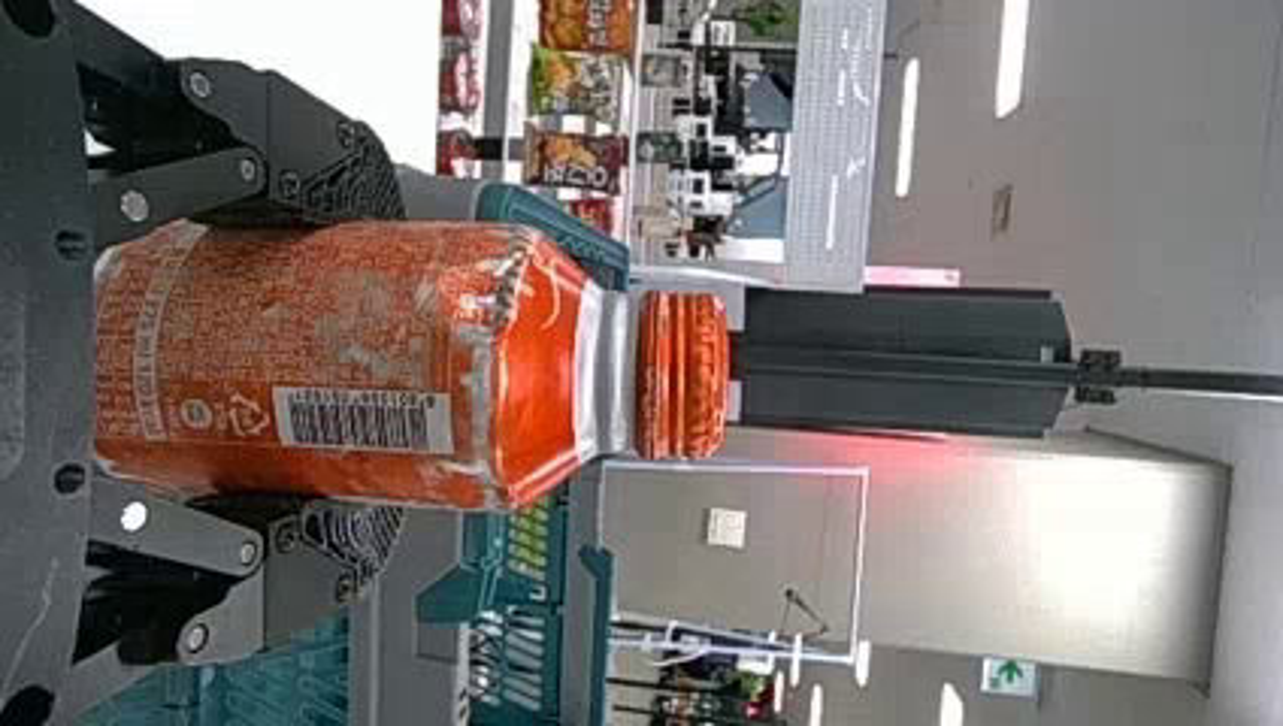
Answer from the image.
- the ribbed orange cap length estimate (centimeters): 3.6
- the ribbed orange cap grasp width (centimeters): 2.1
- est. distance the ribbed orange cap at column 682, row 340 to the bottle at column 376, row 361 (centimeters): 6.3
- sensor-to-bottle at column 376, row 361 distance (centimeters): 12.4
